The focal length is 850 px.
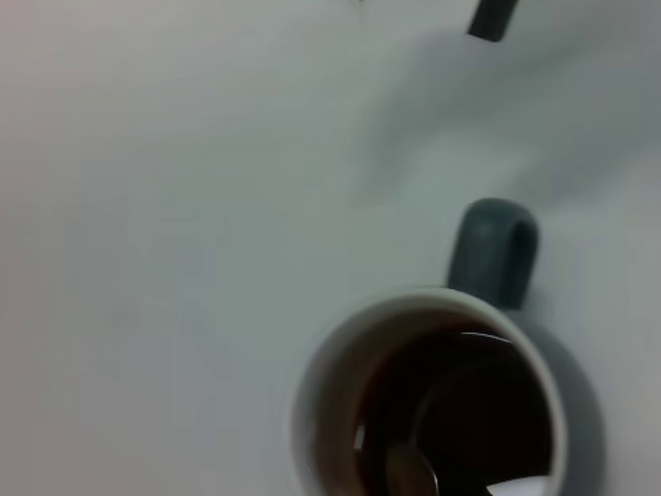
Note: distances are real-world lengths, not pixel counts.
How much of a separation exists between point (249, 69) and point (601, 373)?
0.592ft

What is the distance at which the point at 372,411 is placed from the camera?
0.28 meters

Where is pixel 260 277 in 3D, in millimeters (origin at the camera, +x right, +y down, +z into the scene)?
(-27, 11, 328)

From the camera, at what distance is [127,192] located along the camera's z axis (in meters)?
0.37

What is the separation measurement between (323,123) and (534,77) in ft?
0.26

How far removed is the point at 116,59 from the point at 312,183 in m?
0.12

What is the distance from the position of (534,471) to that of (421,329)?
0.05 meters

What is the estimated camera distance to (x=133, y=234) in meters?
0.36

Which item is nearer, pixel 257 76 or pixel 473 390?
pixel 473 390

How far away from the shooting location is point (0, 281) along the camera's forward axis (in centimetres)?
40.2

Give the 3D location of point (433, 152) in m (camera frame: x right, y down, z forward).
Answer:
(0.036, -0.034, 0.302)

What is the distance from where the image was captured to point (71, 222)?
1.253ft

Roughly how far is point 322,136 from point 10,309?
178 millimetres

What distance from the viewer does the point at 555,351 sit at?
269 mm

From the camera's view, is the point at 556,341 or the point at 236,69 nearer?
the point at 556,341

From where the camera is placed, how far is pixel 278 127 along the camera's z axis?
33.5cm

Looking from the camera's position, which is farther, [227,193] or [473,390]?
[227,193]

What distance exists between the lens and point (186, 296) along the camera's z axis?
1.126ft

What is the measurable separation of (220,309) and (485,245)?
0.14 metres

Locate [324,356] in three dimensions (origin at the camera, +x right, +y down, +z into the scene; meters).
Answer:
(-0.002, 0.032, 0.252)

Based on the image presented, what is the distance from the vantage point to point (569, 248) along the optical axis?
0.900ft
